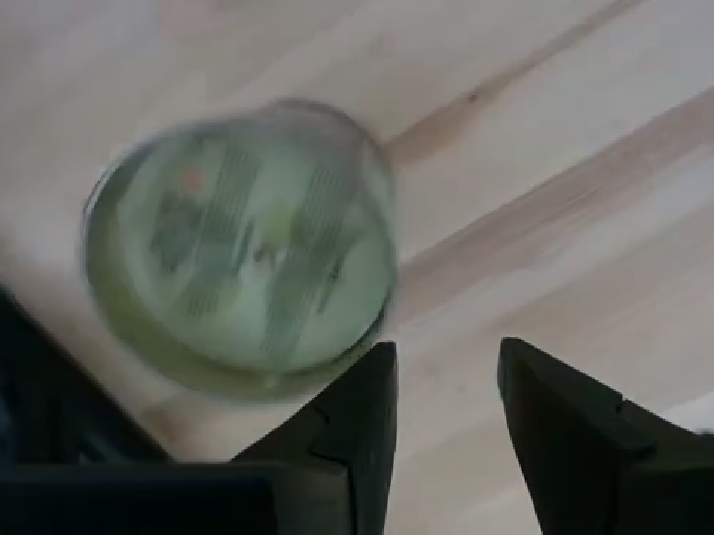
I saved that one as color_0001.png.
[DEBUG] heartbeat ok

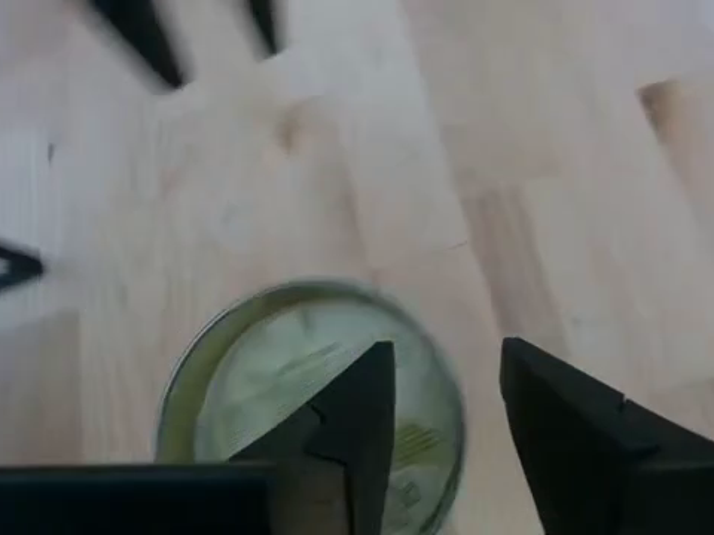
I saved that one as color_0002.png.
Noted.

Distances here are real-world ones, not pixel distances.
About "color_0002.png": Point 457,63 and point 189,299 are 7.0 inches apart.
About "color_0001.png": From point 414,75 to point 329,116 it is 1.5 inches.
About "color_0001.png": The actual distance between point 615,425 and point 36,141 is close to 9.0 inches.
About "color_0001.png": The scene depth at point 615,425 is 2.4 inches.
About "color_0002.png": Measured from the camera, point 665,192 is 7.9 inches away.
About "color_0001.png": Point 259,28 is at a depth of 7.3 inches.
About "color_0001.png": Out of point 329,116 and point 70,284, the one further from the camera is point 70,284.
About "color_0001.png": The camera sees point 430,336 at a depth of 9.0 inches.
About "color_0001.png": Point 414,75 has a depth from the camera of 7.4 inches.
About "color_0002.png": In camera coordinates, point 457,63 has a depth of 9.6 inches.
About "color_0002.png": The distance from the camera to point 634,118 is 8.4 inches.
